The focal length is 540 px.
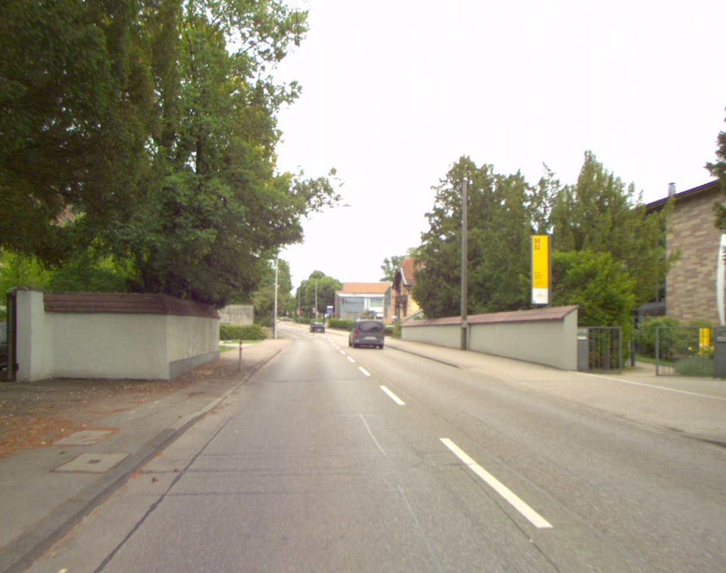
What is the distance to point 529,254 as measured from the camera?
24997 mm

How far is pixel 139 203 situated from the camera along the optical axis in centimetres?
648

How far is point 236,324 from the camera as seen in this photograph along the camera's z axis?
1961 inches

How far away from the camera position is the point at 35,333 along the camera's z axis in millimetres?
12106

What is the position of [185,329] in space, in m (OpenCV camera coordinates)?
(-5.47, 1.32, 15.92)

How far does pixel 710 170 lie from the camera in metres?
12.0

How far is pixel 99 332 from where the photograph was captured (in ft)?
43.7

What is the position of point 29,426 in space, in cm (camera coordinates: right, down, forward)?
(-517, 214, 770)

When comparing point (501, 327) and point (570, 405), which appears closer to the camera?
point (570, 405)

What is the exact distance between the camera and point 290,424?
28.7ft

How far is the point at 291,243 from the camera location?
16.5m

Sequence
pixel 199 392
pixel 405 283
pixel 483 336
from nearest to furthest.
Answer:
1. pixel 199 392
2. pixel 483 336
3. pixel 405 283

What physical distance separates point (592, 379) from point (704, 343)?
13.3 m

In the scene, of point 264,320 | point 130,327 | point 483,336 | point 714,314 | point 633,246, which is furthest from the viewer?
point 264,320

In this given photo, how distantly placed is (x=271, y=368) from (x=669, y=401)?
492 inches

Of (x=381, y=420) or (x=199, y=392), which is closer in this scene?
(x=381, y=420)

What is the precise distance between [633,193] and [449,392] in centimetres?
1524

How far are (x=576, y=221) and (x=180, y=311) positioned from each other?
18.5 meters

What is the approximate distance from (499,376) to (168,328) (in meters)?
10.2

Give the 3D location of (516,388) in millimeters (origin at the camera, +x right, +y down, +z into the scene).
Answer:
(3969, 2729, 14507)

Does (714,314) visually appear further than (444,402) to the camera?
Yes

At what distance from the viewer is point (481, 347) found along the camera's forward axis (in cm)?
2760

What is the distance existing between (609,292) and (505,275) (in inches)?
378
